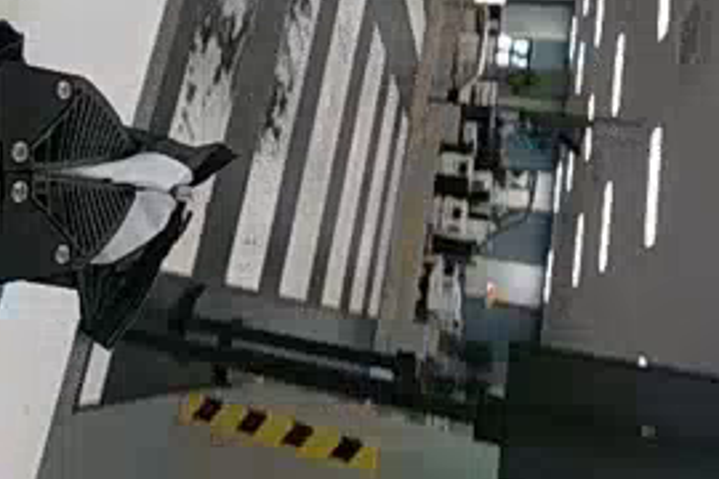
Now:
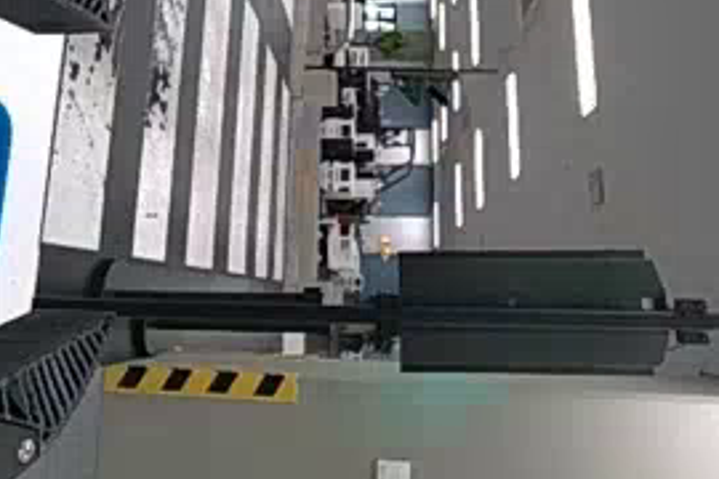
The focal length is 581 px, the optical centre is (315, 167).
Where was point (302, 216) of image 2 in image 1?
[405, 252]
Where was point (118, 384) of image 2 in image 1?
[194, 415]
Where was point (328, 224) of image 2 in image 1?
[432, 262]
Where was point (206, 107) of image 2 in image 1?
[320, 135]
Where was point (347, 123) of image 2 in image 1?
[465, 160]
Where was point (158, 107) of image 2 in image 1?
[271, 133]
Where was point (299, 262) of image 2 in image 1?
[397, 297]
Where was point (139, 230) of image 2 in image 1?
[236, 256]
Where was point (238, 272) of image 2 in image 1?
[332, 306]
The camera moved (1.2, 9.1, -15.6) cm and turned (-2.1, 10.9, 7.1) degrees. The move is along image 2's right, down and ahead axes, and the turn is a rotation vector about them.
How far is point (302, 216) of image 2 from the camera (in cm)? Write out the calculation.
In image 1: (405, 252)
Lens distortion: small
Corrected for the turn = (405, 252) rotated by (2.1, -10.9, -7.1) degrees = (302, 225)
Parallax in y = 225 - 216 = 9 px, too small to triangulate
Depth by eye ≈ 759.3 cm
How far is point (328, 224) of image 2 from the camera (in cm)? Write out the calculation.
In image 1: (432, 262)
Lens distortion: small
Corrected for the turn = (432, 262) rotated by (2.1, -10.9, -7.1) degrees = (329, 230)
Parallax in y = 230 - 224 = 6 px, too small to triangulate
Depth by eye ≈ 957.5 cm
